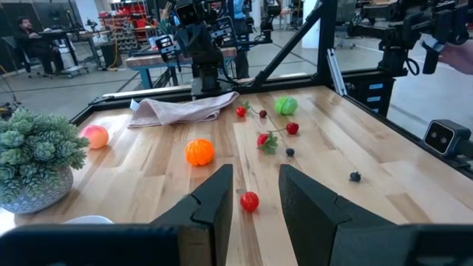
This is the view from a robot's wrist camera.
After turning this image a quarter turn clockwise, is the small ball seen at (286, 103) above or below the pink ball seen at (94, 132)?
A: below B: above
A
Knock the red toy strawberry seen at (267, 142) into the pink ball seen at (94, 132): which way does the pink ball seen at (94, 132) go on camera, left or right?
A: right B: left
B
